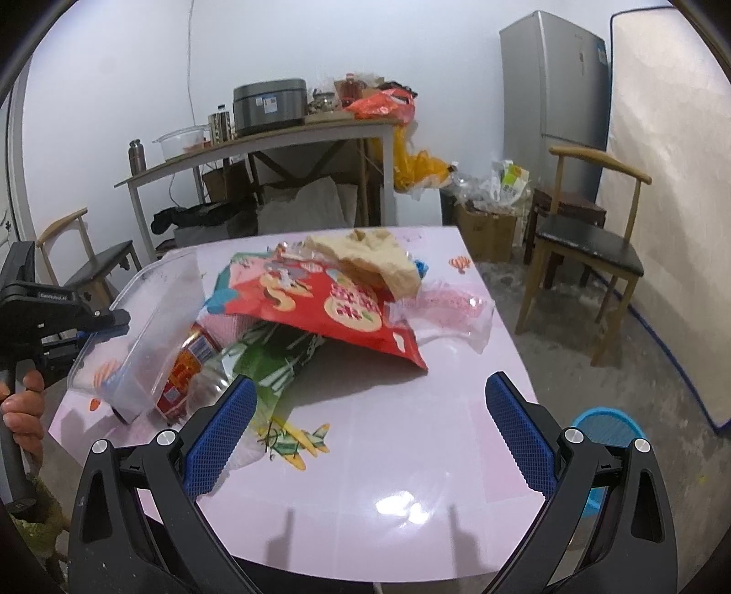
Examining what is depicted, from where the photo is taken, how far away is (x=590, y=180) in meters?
1.22

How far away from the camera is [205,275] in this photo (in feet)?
1.54

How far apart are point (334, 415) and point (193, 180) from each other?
69.43 inches

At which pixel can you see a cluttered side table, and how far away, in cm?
(274,137), 72.9 cm

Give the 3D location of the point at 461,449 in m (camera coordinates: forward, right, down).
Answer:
(0.189, 0.068, 0.116)

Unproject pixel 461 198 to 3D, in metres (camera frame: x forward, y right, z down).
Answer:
(1.486, 0.500, -0.577)

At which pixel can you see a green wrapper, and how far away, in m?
(274,357), 0.217 m

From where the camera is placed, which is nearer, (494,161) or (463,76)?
(463,76)

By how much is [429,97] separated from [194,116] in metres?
1.93

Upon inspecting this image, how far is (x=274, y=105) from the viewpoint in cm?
72.1

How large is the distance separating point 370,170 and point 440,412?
164.5 cm

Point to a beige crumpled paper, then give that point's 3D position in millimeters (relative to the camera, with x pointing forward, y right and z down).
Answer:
[370,258], at (293, -3, -43)

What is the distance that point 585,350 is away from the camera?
842 mm

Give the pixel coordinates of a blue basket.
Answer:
(603, 439)

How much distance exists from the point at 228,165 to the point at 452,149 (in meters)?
1.58

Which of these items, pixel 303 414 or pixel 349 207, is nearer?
pixel 303 414

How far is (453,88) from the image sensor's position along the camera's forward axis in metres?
1.56

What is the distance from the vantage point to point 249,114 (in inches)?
28.38

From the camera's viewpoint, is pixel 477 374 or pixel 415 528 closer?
pixel 415 528

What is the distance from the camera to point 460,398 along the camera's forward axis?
232 millimetres

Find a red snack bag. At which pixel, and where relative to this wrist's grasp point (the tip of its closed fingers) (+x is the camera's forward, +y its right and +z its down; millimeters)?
(334, 306), offset (94, -32, -31)

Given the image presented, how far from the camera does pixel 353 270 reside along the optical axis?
0.30 m

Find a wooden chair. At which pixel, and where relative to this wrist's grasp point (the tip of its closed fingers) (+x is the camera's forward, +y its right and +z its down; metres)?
[590, 247], offset (0.534, 0.659, -0.197)
